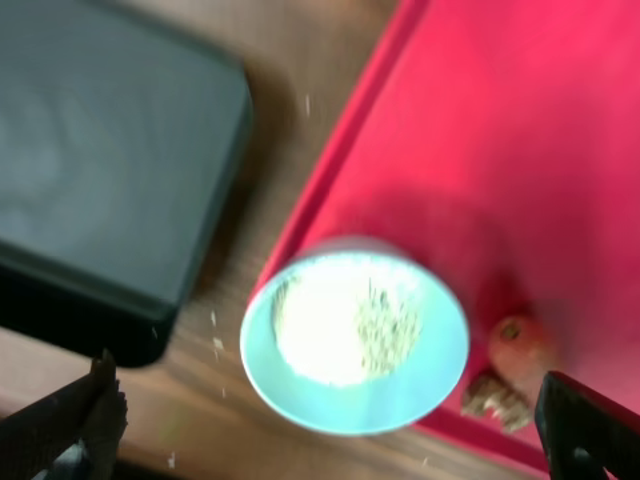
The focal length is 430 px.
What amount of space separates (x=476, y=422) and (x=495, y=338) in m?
0.089

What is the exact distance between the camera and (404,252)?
0.248m

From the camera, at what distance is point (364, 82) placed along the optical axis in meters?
0.216

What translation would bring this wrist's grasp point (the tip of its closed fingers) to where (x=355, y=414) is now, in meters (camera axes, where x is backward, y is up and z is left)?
(-0.173, -0.074, -0.021)

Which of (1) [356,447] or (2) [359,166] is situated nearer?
(2) [359,166]

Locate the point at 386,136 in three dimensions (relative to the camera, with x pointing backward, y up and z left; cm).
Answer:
(-22.9, 5.5, -3.5)

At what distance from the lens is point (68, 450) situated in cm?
8.0

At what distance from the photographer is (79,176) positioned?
0.800ft

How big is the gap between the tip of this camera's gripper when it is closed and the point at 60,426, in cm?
5.0

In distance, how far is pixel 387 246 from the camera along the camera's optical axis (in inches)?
9.63

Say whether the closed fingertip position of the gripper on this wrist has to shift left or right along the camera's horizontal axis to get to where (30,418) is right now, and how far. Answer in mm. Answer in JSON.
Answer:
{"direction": "left", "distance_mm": 49}

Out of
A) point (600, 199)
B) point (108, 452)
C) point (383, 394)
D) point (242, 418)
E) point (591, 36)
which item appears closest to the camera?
point (108, 452)

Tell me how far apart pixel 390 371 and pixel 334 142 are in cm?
14.8

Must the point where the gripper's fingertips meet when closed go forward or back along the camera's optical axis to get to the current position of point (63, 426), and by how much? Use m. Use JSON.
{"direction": "back", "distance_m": 0.018}

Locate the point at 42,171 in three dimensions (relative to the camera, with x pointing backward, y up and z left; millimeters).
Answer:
(-244, 38, 155)

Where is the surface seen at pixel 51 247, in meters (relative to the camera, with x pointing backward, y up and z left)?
(-0.263, -0.004, 0.162)

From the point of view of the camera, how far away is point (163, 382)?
30.6 cm

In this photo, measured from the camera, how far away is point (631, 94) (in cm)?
21.3

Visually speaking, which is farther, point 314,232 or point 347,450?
point 347,450

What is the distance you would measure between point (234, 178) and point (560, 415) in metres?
0.197

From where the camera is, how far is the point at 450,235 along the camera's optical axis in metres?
0.250

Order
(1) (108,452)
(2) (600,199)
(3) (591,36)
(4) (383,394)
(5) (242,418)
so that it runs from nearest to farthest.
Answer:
(1) (108,452) < (3) (591,36) < (2) (600,199) < (4) (383,394) < (5) (242,418)

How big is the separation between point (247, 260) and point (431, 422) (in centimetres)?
17.3

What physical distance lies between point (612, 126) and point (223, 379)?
28.2 cm

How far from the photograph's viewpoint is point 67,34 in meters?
0.214

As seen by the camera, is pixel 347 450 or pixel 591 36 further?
pixel 347 450
